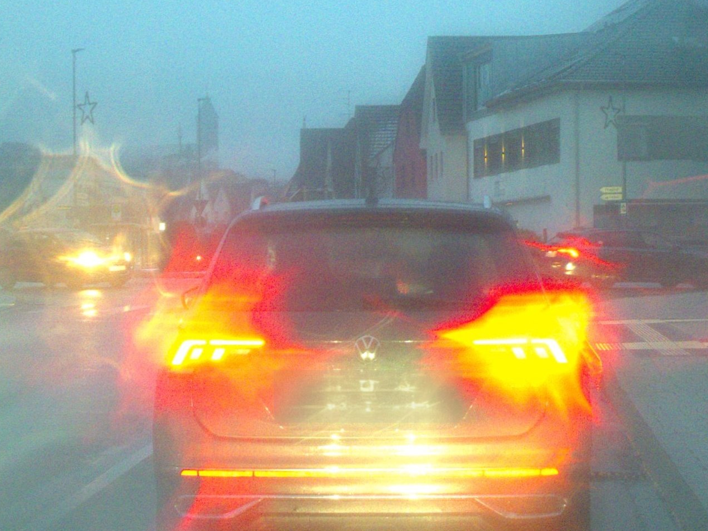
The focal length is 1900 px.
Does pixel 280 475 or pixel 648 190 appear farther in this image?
pixel 648 190

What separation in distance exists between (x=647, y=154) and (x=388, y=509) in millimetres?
66795

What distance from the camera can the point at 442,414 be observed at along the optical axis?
718 centimetres

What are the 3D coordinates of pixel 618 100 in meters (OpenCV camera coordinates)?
(10.11, -6.25, 72.71)

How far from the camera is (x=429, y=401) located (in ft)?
23.6

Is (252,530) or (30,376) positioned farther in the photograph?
(30,376)

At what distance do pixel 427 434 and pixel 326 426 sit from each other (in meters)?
0.38

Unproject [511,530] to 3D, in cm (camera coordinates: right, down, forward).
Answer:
(59, 99, 714)

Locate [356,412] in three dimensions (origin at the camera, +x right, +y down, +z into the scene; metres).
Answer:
(0.01, 0.55, 7.19)

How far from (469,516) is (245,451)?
0.88 m

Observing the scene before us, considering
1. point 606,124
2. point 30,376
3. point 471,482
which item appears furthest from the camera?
point 606,124

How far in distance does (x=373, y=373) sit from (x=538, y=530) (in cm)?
85

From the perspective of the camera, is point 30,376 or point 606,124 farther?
point 606,124

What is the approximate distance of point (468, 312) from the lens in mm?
7237

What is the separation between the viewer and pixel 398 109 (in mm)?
7249

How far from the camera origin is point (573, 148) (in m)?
73.3

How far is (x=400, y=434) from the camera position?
284 inches

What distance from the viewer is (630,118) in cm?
7274

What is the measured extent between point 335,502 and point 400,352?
2.02ft

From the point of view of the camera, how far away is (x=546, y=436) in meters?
7.18

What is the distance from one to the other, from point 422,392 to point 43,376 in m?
12.1

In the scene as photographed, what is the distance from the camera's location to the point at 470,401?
23.6 ft

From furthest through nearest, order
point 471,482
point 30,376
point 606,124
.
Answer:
point 606,124, point 30,376, point 471,482
